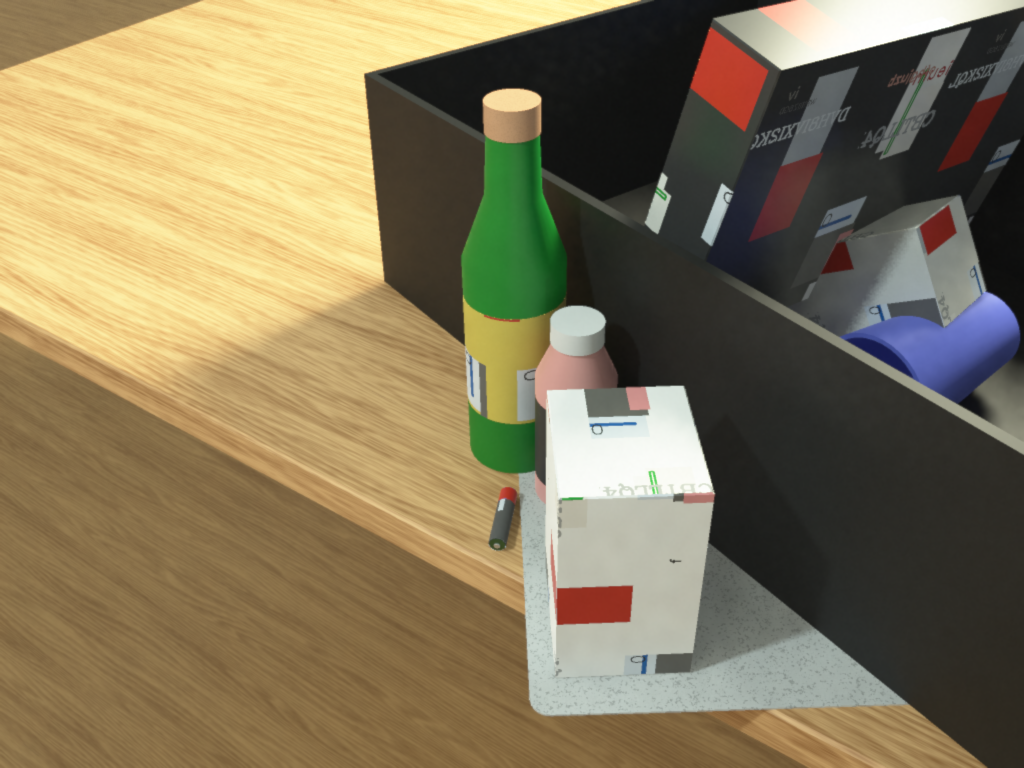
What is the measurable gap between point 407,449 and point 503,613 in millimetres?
959

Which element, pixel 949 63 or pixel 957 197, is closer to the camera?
pixel 949 63

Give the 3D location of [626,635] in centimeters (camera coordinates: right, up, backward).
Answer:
(5.6, -12.3, -52.7)

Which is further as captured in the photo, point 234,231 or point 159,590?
point 159,590

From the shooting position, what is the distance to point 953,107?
2.139ft

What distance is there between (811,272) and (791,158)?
0.134m

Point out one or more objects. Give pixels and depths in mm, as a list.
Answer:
- box (899, 270): 664 mm

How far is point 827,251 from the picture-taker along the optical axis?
0.687 m

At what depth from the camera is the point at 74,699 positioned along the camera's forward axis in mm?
1487

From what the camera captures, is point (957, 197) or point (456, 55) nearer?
point (957, 197)

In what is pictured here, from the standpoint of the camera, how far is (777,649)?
558 millimetres

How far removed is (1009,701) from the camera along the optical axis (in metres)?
0.475

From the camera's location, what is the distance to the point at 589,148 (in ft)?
2.987

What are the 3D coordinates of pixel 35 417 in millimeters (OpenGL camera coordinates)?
(-883, -62, -1991)

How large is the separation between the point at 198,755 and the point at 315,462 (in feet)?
2.956

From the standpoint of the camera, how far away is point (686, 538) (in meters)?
0.488

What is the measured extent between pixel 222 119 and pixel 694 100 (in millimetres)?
691

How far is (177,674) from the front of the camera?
1.519 m
